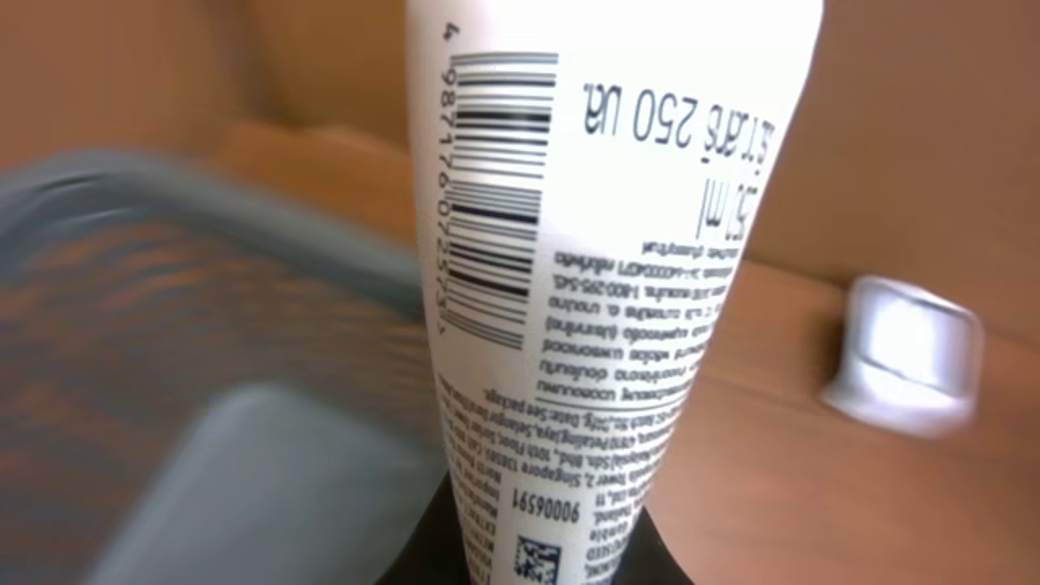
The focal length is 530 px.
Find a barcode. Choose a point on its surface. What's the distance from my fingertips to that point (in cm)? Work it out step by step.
Where the fingertips would meet: pixel (517, 480), depth ≈ 9.5 cm
Barcode: pixel (507, 80), depth ≈ 5.3 cm
Ahead = object depth - fingertip depth = 5.3 - 9.5 = -4.2 cm
Right of the fingertips ≈ -0.1 cm
Down from the fingertips ≈ -5.5 cm
Straight-line distance = sqrt(ahead^2 + right^2 + down^2) = sqrt((-4.2)^2 + (-0.1)^2 + (-5.5)^2) = 6.9 cm
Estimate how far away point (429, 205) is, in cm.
6.4
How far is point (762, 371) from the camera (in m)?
0.567
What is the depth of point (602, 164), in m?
0.052
